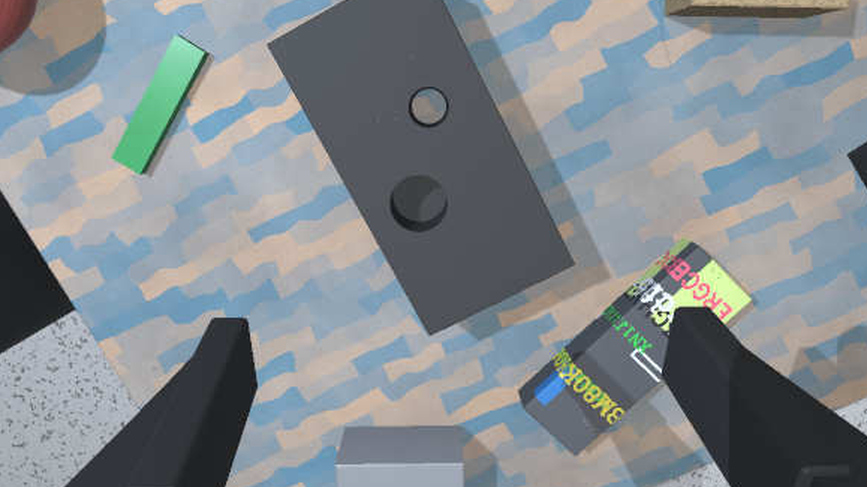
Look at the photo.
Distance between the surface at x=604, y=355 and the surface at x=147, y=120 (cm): 23
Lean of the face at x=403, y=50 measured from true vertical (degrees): 90
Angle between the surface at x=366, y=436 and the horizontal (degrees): 90
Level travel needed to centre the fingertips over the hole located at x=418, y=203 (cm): 1
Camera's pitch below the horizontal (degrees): 76
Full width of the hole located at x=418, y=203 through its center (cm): 2
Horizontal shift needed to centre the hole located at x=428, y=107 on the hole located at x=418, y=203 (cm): 4
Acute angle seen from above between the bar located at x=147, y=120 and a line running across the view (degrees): 58
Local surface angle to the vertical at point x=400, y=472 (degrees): 87
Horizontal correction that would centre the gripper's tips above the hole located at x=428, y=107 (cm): 4
